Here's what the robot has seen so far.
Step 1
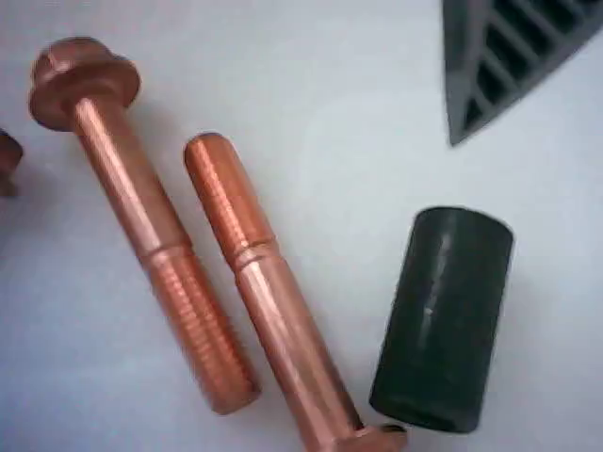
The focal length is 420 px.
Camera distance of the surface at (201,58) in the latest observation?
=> 149 mm
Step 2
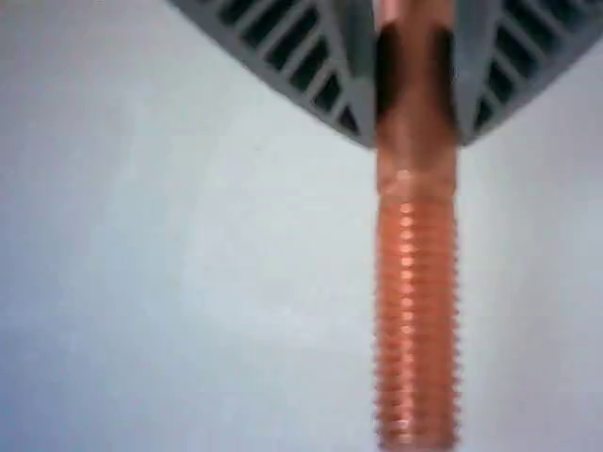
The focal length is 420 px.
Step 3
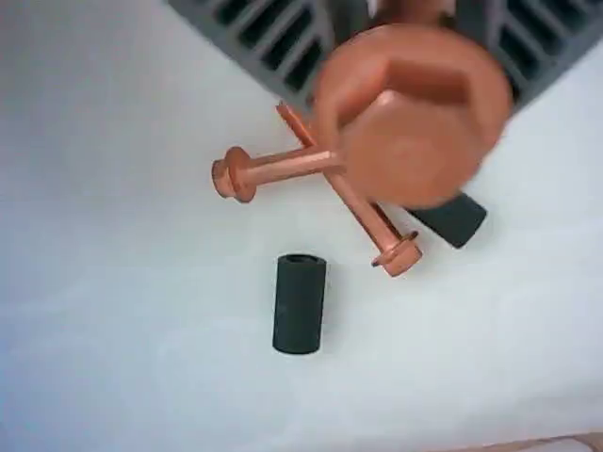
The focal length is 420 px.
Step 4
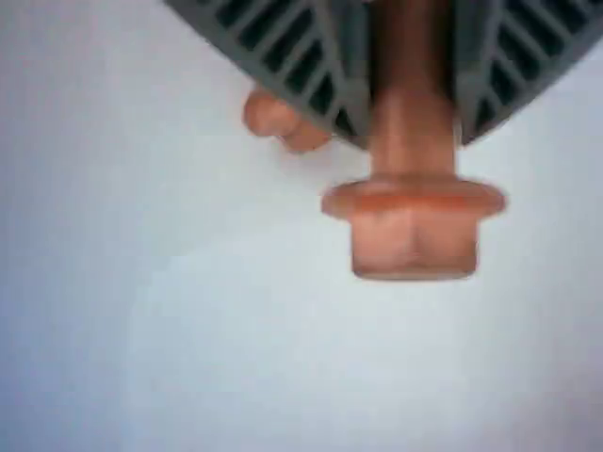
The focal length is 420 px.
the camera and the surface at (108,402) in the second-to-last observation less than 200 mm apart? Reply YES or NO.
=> NO
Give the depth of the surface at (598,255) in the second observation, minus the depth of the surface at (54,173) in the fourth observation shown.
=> 32 mm
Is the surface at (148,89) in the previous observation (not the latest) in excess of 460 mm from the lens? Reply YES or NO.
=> NO
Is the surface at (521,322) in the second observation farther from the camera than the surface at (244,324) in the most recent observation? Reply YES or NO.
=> YES
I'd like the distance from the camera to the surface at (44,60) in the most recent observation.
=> 170 mm
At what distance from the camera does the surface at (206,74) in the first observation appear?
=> 149 mm
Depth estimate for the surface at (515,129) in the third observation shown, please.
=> 370 mm
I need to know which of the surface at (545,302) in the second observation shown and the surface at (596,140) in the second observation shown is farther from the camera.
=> The surface at (545,302) in the second observation shown
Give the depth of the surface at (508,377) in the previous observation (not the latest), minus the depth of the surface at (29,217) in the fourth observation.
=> 139 mm
